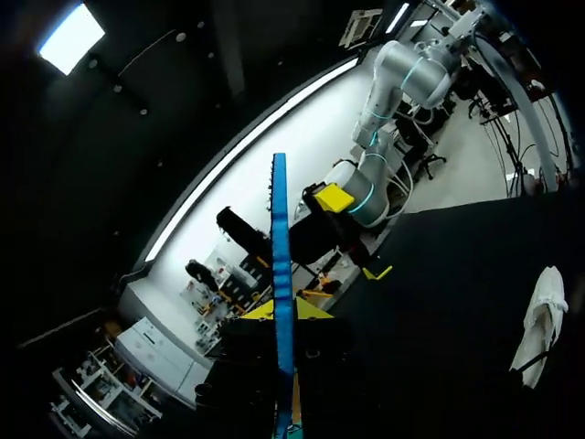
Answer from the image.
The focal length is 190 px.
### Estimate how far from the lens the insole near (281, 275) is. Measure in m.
0.07 meters

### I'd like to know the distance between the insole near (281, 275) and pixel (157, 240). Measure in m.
3.32 meters

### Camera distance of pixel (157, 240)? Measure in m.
2.59 meters

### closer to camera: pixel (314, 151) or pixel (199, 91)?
pixel (199, 91)

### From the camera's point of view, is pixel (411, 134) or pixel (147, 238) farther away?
pixel (147, 238)

